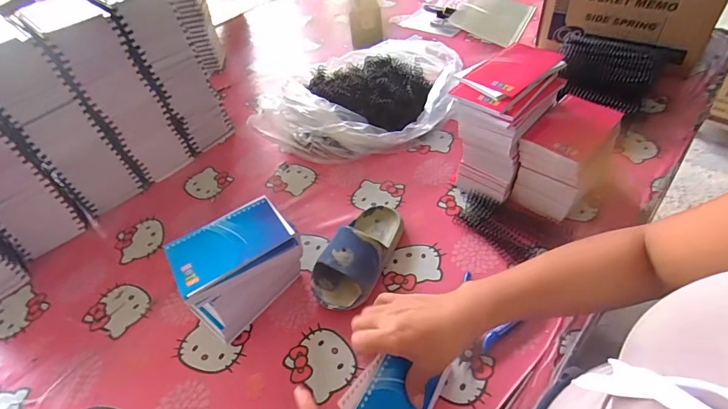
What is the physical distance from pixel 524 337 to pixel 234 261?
34.7 cm

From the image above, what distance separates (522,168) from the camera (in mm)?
561

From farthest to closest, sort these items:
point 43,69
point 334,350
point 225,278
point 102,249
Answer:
1. point 102,249
2. point 43,69
3. point 334,350
4. point 225,278

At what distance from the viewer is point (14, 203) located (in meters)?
0.57

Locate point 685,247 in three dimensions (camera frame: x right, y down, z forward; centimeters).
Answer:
(28.0, 3.8, 34.8)

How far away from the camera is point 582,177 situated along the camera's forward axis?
0.51 meters

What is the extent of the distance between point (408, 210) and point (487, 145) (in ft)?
0.51

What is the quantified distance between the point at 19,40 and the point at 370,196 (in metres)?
0.52

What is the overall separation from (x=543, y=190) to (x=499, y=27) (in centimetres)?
73.1

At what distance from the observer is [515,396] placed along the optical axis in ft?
1.40

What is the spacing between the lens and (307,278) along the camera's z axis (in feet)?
1.82

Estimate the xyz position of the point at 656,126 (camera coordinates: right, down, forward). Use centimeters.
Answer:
(50.2, -13.5, 68.6)

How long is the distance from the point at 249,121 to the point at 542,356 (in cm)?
57.0

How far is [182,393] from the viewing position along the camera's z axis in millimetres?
465

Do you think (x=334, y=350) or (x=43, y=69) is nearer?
(x=334, y=350)

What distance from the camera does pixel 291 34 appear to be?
1199mm

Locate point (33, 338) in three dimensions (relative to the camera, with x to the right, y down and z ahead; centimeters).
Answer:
(-44.4, 17.9, 53.4)

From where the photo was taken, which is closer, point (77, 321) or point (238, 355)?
point (238, 355)

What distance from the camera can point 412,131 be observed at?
684 millimetres

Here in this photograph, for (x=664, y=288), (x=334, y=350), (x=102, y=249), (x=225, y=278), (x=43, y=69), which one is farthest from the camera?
(x=102, y=249)

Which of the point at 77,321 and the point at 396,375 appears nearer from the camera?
the point at 396,375

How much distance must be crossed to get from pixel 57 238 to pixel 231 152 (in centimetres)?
31.3

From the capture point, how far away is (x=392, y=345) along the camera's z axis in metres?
0.38
